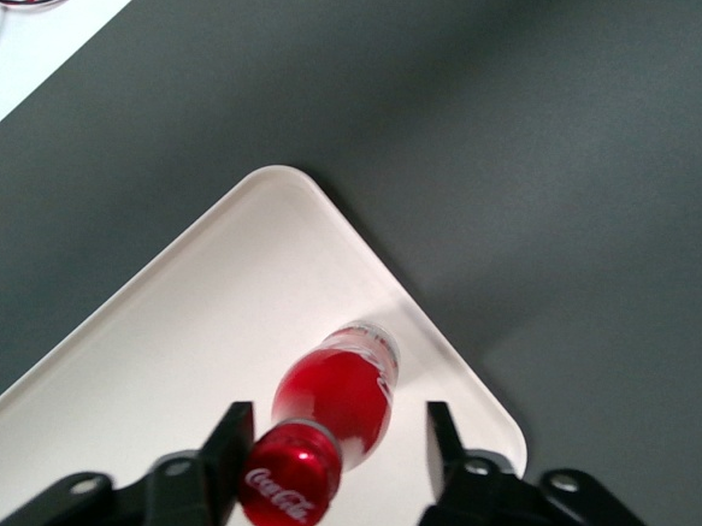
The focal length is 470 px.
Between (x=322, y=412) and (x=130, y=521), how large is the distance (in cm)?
8.7

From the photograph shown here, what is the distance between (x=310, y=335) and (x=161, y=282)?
11.1 centimetres

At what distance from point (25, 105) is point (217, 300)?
0.205m

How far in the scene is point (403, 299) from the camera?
0.305 meters

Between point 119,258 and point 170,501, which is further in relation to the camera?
point 119,258

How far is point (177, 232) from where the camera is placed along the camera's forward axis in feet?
1.074

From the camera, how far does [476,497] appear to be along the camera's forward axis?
0.092 meters

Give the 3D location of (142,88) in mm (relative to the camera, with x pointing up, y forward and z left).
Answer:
(125, 332, 148)

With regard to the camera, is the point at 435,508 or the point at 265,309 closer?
the point at 435,508

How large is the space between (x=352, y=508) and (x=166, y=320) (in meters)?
0.179

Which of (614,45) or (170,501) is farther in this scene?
(614,45)

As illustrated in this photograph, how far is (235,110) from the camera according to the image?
1.063 feet

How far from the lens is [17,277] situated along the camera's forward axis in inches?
13.44

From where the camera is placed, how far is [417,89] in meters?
0.308

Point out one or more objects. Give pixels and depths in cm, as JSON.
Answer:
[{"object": "coke bottle", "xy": [335, 414], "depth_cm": 16.8}]

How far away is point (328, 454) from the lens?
0.136 metres

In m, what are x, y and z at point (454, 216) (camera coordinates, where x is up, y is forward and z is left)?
(0.031, 0.304, -0.068)

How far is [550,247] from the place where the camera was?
0.971ft
